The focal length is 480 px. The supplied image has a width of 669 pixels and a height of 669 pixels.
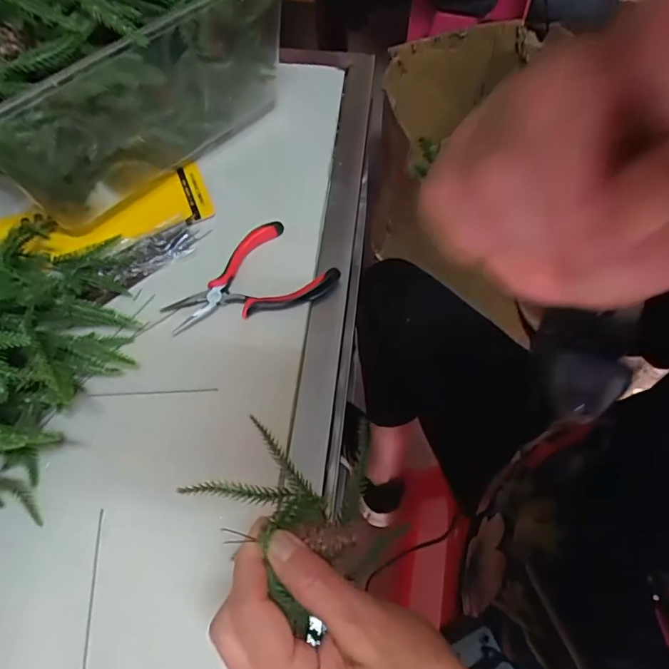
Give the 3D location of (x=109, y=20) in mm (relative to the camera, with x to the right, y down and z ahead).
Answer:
(-151, -211, 319)

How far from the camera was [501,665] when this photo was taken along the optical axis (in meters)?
0.262

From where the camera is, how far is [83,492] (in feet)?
1.104

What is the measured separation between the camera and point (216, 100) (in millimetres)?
443

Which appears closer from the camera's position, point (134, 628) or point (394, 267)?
point (134, 628)

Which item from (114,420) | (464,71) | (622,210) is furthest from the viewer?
(464,71)

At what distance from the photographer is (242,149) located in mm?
484

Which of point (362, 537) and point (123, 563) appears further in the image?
point (362, 537)

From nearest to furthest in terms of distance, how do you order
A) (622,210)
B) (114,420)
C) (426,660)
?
1. (622,210)
2. (426,660)
3. (114,420)

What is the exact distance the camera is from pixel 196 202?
45.0 cm

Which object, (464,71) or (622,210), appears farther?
(464,71)

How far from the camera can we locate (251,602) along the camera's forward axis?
0.212 meters

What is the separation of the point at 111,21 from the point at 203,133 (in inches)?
5.52

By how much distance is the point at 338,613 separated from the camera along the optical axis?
0.683ft

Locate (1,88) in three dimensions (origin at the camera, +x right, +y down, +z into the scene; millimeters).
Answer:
(-230, -170, 329)

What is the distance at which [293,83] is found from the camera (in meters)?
0.529

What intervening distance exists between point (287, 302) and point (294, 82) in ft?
0.942

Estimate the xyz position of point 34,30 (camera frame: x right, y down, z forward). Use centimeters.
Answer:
(-21.3, -21.6, 33.7)

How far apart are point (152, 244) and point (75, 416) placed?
0.158 m

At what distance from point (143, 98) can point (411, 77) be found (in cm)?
85.1

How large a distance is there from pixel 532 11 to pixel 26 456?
136.8cm

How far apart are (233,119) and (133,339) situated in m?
0.240

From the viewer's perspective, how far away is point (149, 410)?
365mm
